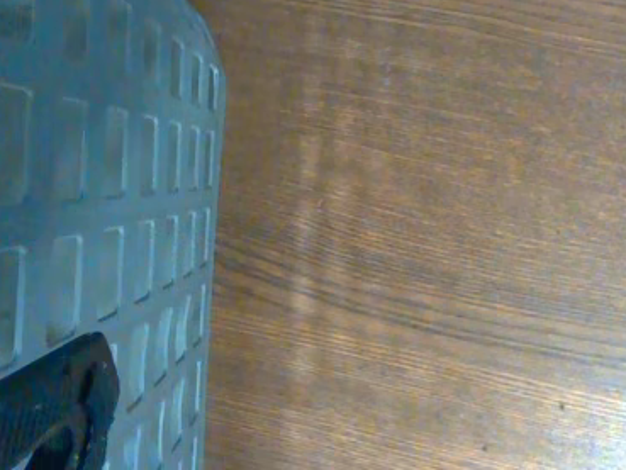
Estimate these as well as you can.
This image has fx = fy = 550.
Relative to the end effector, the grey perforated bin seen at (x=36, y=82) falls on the left.
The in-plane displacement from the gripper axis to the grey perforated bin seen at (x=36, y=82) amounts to 8.3 cm left and 3.3 cm up.
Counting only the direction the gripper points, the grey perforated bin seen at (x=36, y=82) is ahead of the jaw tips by 5.4 cm.
